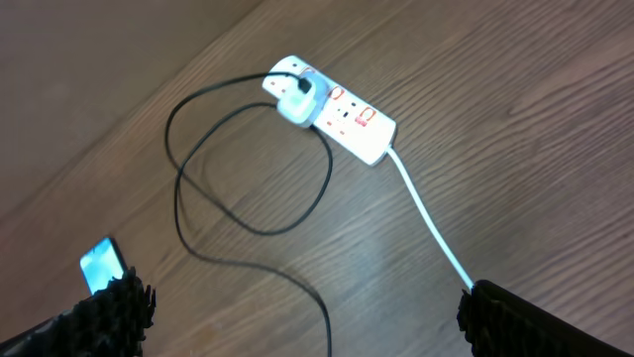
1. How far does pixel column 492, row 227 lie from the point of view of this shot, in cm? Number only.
38.4
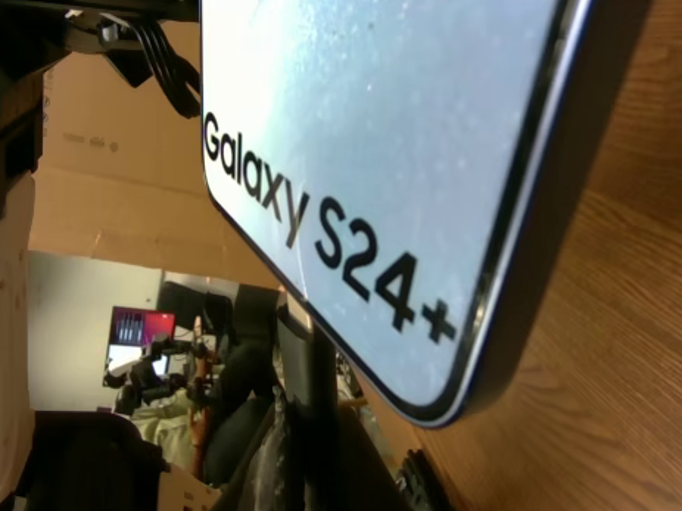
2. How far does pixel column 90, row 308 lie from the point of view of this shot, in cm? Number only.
337.6
